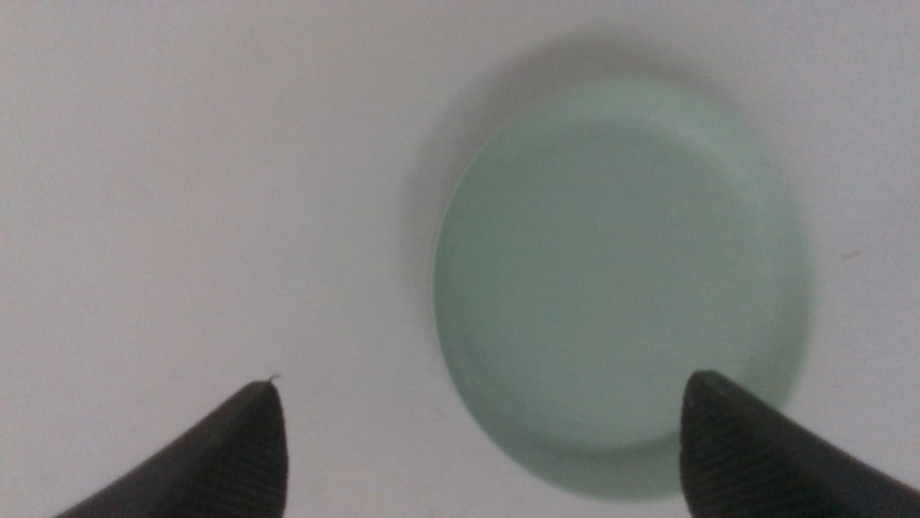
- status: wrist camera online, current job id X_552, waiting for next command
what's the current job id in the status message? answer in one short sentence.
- the current job id is X_552.
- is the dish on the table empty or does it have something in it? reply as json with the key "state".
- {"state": "empty"}
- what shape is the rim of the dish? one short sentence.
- the rim is round.
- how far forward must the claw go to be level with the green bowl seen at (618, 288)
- 18.7 cm
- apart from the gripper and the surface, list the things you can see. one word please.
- bowl
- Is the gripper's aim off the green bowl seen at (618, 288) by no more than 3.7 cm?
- no
